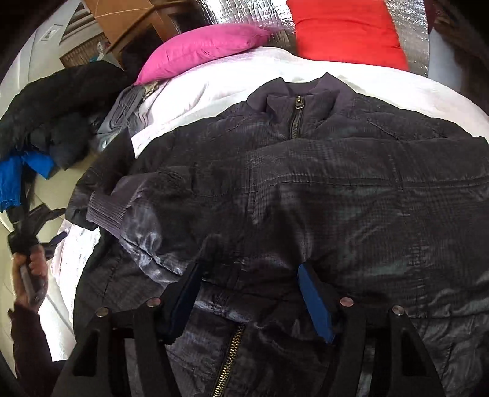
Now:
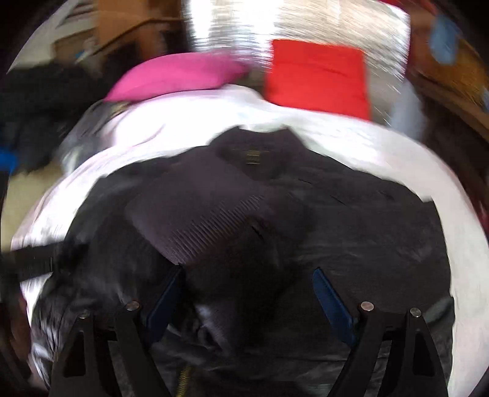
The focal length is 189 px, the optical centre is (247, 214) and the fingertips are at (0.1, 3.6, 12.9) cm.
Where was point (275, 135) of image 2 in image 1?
[317, 82]
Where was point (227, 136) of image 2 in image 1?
[268, 88]
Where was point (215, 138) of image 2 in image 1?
[255, 91]
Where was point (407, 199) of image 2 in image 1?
[459, 136]
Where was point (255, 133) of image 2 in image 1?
[295, 83]
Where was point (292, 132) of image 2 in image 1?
[333, 77]
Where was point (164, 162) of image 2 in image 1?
[206, 123]
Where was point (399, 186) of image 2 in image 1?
[450, 123]
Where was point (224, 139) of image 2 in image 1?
[266, 91]
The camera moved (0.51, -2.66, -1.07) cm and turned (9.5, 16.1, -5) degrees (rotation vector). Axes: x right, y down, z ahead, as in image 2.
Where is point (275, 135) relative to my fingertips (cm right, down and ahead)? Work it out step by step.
Match in image 1: (317, 82)
Lens distortion: too large to triangulate
Depth by eye ~ 28.7 cm
Right of the camera ~ 4.6 cm
Down from the camera ~ -13.1 cm
From the fingertips = (right, down, depth) - fingertips = (4.6, -13.1, 28.7) - (0.1, 3.6, 12.9) = (4.5, -16.7, 15.8) cm
Between the fingers? no
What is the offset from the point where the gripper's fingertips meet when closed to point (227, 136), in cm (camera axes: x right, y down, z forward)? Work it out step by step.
Match in image 1: (268, 88)
Lens distortion: too large to triangulate
Depth by eye ~ 29.0 cm
Right of the camera ~ -3.2 cm
Down from the camera ~ -12.9 cm
From the fingertips = (right, down, depth) - fingertips = (-3.2, -12.9, 29.0) - (0.1, 3.6, 12.9) = (-3.3, -16.5, 16.1) cm
Between the fingers? no
